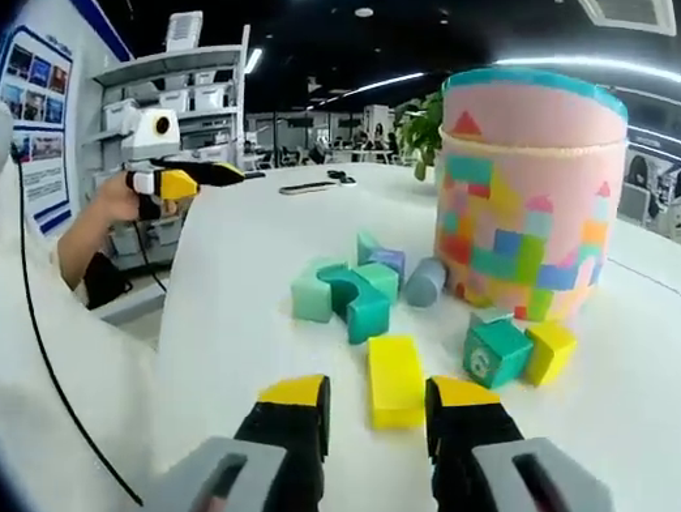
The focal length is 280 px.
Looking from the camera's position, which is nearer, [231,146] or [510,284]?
[510,284]

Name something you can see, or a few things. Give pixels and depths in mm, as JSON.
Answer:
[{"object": "grey cylinder", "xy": [424, 282], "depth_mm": 215}, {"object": "yellow block", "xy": [394, 379], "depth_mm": 132}, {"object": "table", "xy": [243, 276], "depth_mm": 286}, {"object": "pink patterned bucket", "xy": [530, 197], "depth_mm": 158}, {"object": "small yellow cube", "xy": [551, 352], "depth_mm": 117}, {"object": "green cube", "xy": [495, 349], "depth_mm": 128}]

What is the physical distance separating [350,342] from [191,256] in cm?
27.4

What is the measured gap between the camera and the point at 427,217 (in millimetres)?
496

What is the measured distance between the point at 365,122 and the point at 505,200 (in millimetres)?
6144

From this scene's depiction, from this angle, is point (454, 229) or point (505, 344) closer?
point (505, 344)

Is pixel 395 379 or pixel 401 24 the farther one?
pixel 401 24

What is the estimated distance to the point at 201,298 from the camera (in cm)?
24.1

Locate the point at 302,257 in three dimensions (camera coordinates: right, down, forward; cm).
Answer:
(-4.6, 0.2, 32.9)

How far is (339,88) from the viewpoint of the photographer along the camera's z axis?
5137 mm

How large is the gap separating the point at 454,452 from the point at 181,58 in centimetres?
265.6

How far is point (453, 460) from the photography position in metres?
0.058

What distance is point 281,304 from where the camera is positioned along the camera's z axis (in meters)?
0.232

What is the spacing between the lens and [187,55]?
1520 millimetres

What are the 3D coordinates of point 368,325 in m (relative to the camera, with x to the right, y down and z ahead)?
(0.019, 0.048, 0.182)

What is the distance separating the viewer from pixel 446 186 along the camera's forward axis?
0.763 ft

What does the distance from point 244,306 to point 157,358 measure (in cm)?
9.3

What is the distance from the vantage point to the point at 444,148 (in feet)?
0.750
